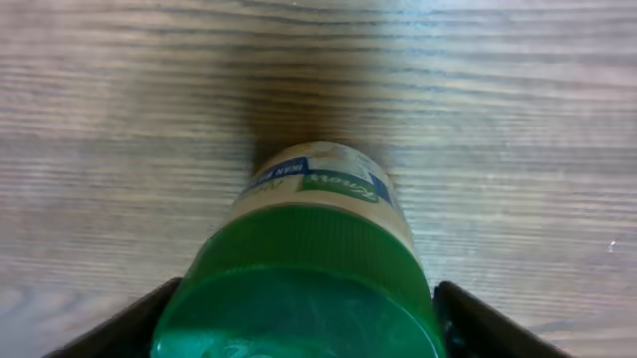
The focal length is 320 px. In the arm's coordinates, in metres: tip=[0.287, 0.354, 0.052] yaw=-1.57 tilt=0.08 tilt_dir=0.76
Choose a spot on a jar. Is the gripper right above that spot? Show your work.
Jar: at (314, 194)
Where the gripper would land: (322, 207)
Gap right in the image ≈ 0.000 m
Gap up in the image ≈ 0.032 m
Image right, in the arm's axes = (cos(yaw), sin(yaw)) = (cos(-1.57), sin(-1.57)) = (0.001, -1.000)
Image up, in the arm's axes = (-sin(yaw), cos(yaw)) = (1.000, 0.001)
Move = gap right · image right + gap up · image up = 0.000 · (0.001, -1.000) + 0.032 · (1.000, 0.001) = (0.032, 0.000) m
Goal = tip + move = (0.287, 0.354) + (0.032, 0.000) = (0.319, 0.354) m
Distance to move = √(0.032² + 0.000²) = 0.032 m
Lined up (within 0.02 m)? 0.032 ≥ 0.02, so no
